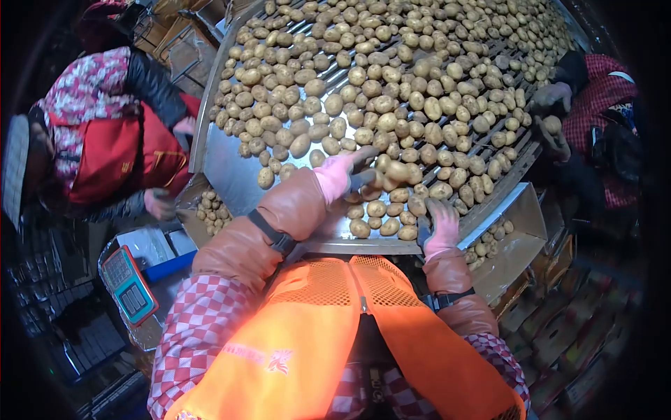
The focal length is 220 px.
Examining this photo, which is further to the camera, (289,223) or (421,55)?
(421,55)

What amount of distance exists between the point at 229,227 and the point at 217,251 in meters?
0.048

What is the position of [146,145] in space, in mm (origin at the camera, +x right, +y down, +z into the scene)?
(-577, -183, 483)

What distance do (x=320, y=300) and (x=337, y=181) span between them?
0.681ft

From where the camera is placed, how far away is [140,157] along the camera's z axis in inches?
18.47

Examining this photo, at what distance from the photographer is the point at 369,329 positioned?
0.657 feet

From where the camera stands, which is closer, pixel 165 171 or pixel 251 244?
pixel 251 244

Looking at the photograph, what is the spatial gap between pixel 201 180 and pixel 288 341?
0.737m

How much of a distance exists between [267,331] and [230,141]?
54.9 cm

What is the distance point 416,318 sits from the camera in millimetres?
222

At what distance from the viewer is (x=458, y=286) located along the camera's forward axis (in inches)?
14.37

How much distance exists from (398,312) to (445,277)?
220mm

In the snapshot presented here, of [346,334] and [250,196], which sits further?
[250,196]

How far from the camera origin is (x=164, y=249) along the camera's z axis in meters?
0.744

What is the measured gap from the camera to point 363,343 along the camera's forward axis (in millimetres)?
179

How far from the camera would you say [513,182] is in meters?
0.415

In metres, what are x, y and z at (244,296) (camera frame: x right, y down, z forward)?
(-0.116, 0.129, 0.261)

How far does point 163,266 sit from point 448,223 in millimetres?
1027

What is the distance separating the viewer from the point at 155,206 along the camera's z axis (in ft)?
1.814

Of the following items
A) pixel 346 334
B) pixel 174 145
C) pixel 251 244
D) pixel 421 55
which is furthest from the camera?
pixel 174 145

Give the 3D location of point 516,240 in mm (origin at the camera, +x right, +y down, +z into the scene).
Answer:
(726, 145, 584)

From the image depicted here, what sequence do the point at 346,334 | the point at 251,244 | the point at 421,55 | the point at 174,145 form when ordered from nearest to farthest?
the point at 346,334 < the point at 251,244 < the point at 421,55 < the point at 174,145

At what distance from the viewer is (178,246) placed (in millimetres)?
797
